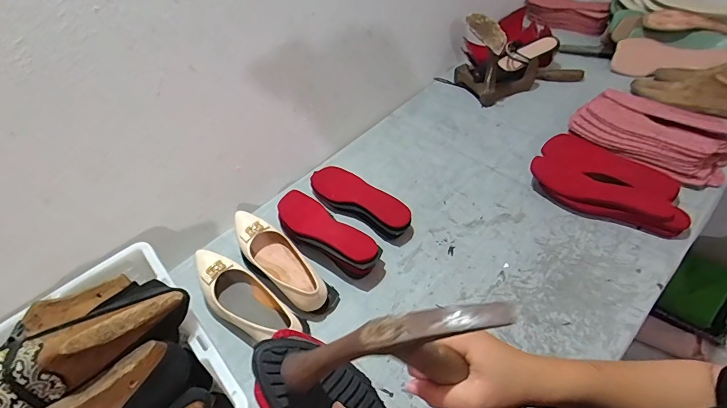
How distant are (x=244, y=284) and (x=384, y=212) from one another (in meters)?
0.29

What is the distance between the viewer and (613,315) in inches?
24.02

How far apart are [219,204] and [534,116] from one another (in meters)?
0.78

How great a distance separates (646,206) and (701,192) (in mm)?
153

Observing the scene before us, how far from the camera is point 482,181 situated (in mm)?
837

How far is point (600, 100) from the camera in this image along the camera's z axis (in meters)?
0.87

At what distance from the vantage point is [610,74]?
103.0 centimetres

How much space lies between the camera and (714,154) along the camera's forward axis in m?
0.77

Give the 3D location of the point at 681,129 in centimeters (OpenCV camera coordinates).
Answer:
(63.6, -14.9, 78.1)

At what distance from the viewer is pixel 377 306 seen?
2.214 feet

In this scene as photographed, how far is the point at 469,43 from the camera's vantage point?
107.7 centimetres

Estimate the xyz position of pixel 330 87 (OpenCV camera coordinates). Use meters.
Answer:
(-0.073, -0.256, 0.852)

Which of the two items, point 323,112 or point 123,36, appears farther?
point 323,112

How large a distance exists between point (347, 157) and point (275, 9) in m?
0.34

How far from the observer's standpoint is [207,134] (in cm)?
71.0

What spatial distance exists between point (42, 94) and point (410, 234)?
60.3cm

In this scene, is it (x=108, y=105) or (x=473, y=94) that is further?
(x=473, y=94)

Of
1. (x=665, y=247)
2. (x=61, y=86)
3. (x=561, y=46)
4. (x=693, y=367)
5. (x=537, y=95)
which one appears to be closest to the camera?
(x=693, y=367)

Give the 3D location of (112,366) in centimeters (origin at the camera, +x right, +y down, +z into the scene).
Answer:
(-27.2, 17.6, 42.2)

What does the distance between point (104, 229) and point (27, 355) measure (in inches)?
11.95

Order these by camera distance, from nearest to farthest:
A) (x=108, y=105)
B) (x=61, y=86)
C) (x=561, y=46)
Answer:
(x=61, y=86) < (x=108, y=105) < (x=561, y=46)

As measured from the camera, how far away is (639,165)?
771 mm
